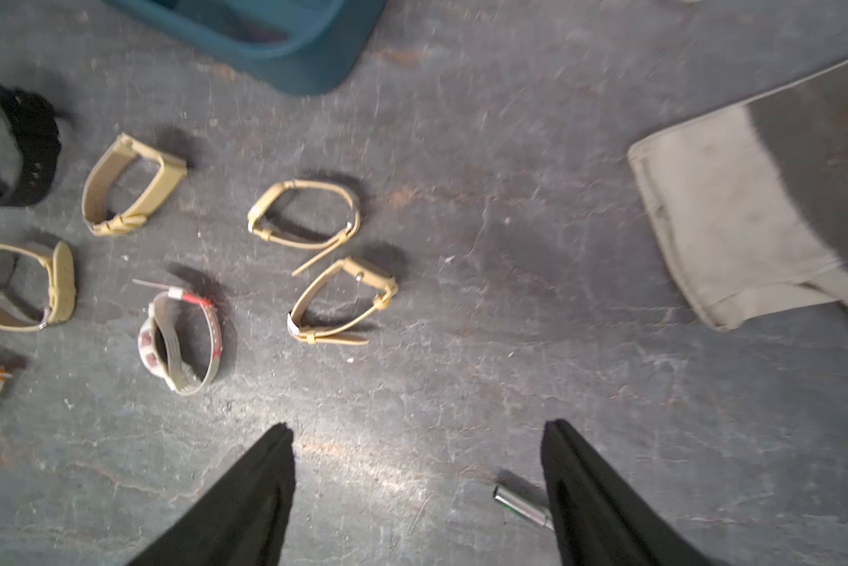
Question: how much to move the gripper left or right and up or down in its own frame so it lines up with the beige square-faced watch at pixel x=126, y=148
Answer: Left by 21.0 centimetres / up by 5.1 centimetres.

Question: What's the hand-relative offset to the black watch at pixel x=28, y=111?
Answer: Left by 27.4 centimetres / up by 7.3 centimetres / forward by 18.5 centimetres.

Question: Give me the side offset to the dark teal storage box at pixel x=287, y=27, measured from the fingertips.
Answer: Left by 10.2 centimetres.

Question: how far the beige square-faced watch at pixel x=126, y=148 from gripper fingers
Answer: 28.2 centimetres.

